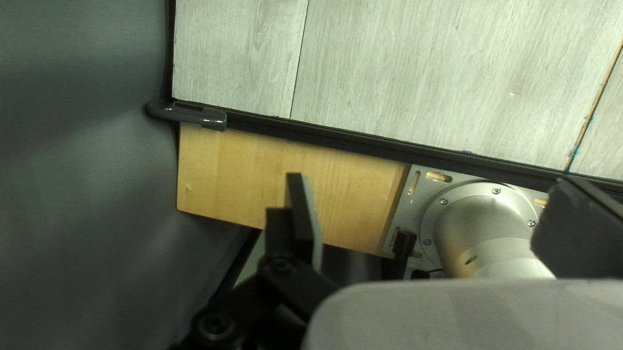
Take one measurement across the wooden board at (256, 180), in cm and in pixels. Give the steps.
Actual size ≈ 28.8 cm
Endpoints: (179, 164), (392, 209)
Size in the image = √((392 - 179)² + (209 - 164)²) = 218 px
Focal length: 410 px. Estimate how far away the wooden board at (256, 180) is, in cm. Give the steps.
Distance = focal length × actual size / size in the image = 410 × 28.8 / 218 = 54.2 cm
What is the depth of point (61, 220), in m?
0.396
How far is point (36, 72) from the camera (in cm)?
34.4
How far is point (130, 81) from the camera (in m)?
0.462
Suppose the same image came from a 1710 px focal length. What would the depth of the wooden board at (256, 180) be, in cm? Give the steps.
Distance = focal length × actual size / size in the image = 1710 × 28.8 / 218 = 225.9 cm
